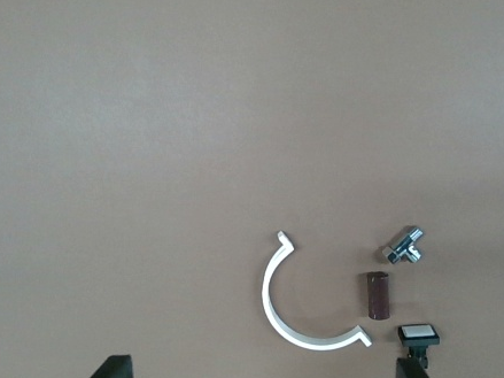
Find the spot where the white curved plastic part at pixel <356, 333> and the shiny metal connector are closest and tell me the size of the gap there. 9 centimeters
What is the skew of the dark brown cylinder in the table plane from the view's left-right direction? 88 degrees
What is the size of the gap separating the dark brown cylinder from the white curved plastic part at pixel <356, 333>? 2 centimeters
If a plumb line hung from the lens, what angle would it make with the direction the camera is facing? 7 degrees
